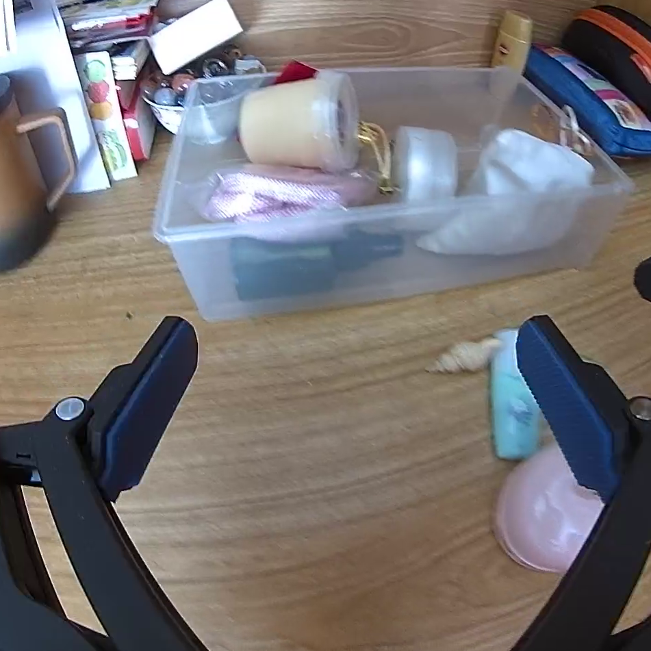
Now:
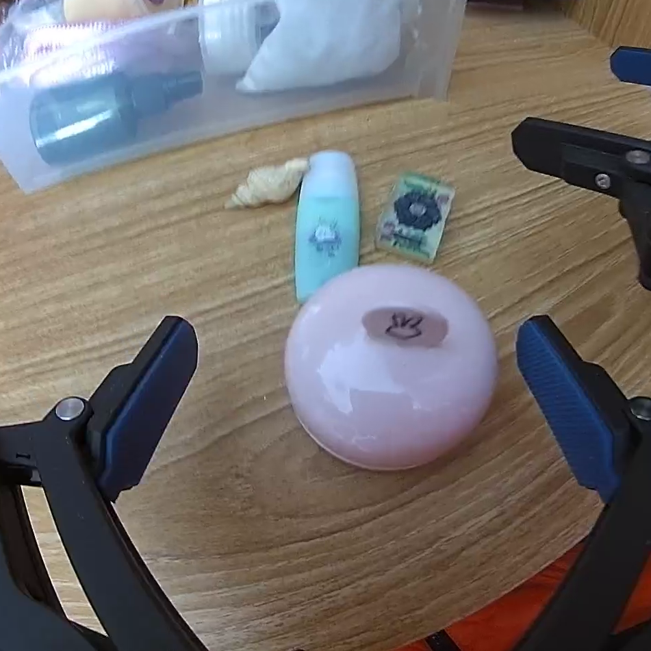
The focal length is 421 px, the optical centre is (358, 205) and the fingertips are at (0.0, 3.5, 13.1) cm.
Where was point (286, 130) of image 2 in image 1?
[466, 295]
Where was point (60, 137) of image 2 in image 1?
[261, 283]
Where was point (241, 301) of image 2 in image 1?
[449, 454]
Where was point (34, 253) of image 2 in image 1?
[230, 390]
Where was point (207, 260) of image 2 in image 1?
[416, 418]
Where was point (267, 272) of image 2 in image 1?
[467, 430]
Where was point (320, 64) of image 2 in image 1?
[507, 245]
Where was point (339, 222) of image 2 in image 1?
[528, 396]
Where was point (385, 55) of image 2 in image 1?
[554, 236]
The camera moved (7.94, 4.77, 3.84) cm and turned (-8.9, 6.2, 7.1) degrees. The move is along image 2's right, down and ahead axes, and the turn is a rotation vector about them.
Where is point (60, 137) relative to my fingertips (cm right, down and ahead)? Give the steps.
In image 1: (261, 283)
Lens distortion: too large to triangulate
Estimated depth: about 16.5 cm
Right of the camera: about -14.4 cm
Down from the camera: about -3.3 cm
Offset = (right, down, depth) - fingertips = (-14.4, -3.3, 16.5) - (0.0, 3.5, 13.1) = (-14.4, -6.8, 3.4) cm
Between the fingers? no
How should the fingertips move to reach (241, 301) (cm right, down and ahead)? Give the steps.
In image 1: (449, 454)
Lens distortion: too large to triangulate
Estimated depth: about 15.0 cm
Right of the camera: about -4.3 cm
Down from the camera: about 3.6 cm
Offset = (right, down, depth) - fingertips = (-4.3, 3.6, 15.0) - (0.0, 3.5, 13.1) = (-4.3, 0.1, 1.9) cm
Between the fingers? no
